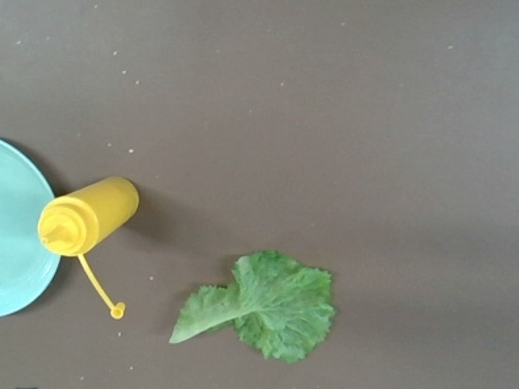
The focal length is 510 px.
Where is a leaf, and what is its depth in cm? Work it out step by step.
Pixel: (264, 308)
Opposite edges: (194, 291), (334, 315)
Size in the image = sqrt((334 - 194)^2 + (315 - 291)^2) = 142 px
Real size: about 14.8 cm
Distance from the camera = focal length * real size / size in the image = 510 * 14.8 / 142 = 53.2 cm
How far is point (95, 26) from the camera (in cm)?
49.1
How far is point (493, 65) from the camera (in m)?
0.47
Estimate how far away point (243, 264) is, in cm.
51.6
